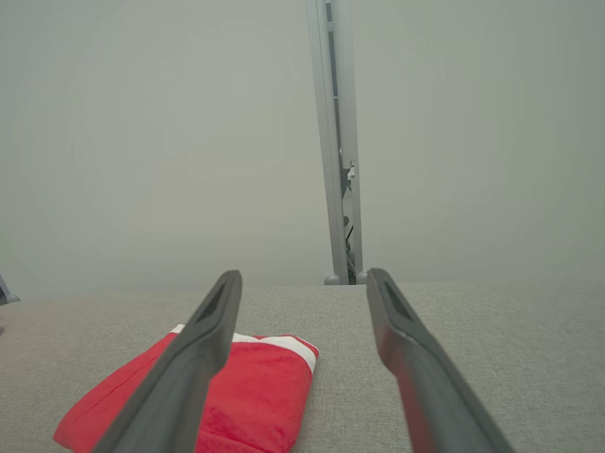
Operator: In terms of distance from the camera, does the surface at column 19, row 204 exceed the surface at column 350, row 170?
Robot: Yes.
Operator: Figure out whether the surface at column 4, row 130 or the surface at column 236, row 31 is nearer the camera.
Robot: surface at column 236, row 31
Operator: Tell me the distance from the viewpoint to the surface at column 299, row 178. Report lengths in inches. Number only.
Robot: 26.3
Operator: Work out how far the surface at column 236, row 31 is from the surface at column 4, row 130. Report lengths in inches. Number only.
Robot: 23.7
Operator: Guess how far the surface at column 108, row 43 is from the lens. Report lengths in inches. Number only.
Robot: 24.1
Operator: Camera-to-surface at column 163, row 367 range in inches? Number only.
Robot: 2.6
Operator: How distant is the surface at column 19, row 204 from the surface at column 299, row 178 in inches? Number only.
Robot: 28.3
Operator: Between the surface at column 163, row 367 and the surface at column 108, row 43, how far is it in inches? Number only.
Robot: 30.2
